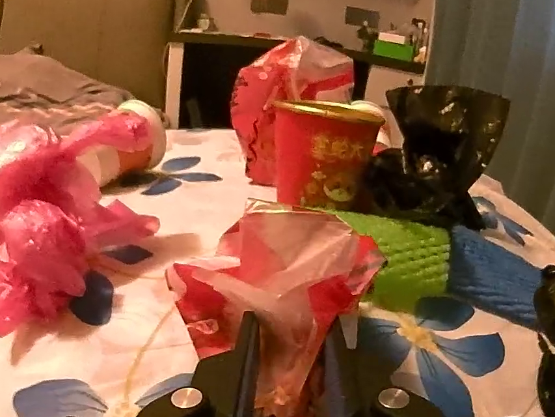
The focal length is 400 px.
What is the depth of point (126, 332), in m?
0.174
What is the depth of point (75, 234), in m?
0.173
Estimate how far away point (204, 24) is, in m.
1.581
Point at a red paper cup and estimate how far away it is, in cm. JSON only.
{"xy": [325, 143], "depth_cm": 23.5}
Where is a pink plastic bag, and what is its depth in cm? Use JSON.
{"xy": [32, 249], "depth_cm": 15.7}
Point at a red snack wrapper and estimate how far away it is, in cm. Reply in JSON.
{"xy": [300, 269], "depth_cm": 11.7}
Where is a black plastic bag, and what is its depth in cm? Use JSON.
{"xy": [451, 128], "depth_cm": 27.2}
